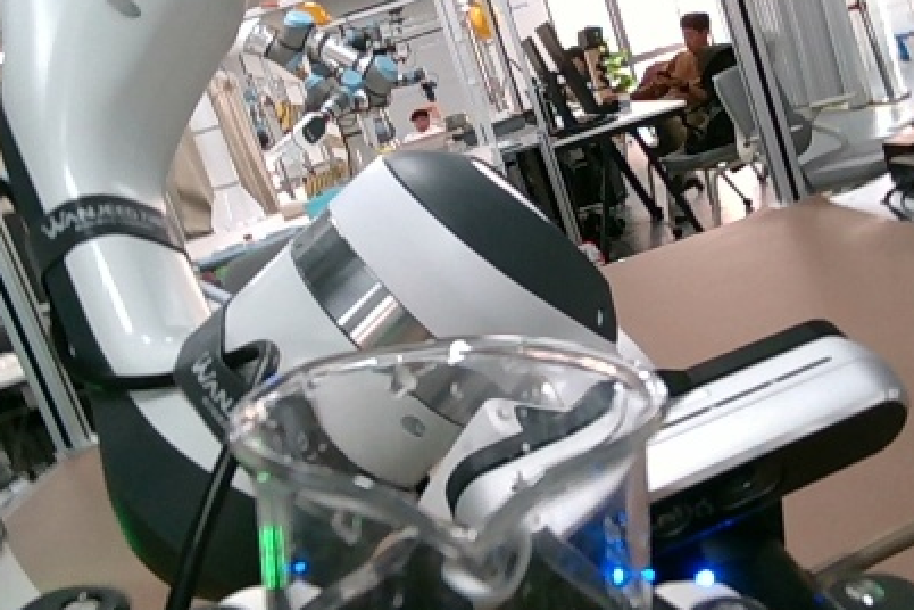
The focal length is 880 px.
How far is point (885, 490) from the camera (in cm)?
56.4
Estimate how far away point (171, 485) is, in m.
0.291
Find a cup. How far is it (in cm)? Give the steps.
Position in the image: (453, 497)
Edge pixels: (260, 545), (646, 545)
Span in the image = 646 − 260 = 386 px
Actual span ≈ 4.7 cm
Distance = focal length × actual span / span in the image = 880 × 4.7 / 386 = 10.7 cm
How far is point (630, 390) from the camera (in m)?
0.119
